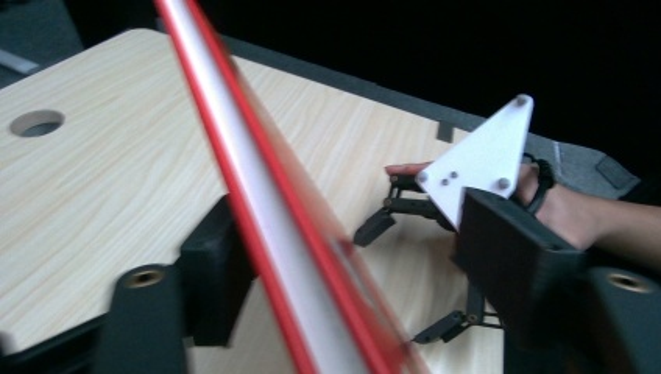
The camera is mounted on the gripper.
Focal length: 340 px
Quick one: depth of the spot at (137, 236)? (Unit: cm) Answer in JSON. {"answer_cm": 29.6}
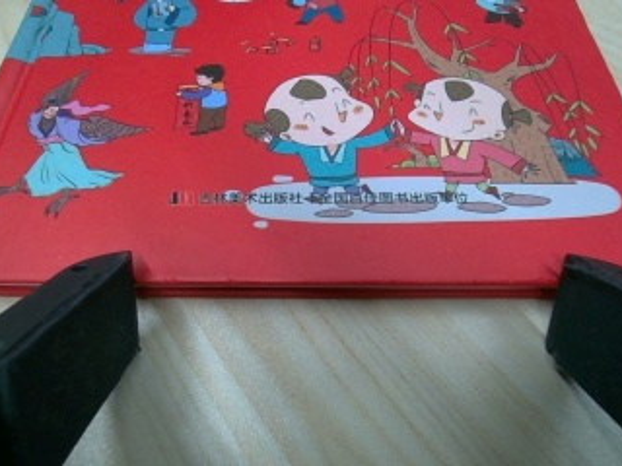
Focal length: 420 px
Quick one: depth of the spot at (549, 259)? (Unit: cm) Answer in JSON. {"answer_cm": 8.7}
